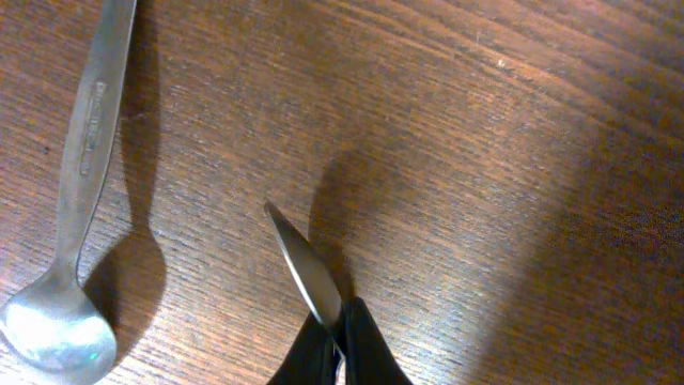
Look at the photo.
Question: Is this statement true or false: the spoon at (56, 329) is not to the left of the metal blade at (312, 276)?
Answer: false

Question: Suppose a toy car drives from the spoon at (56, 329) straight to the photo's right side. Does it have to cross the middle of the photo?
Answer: yes

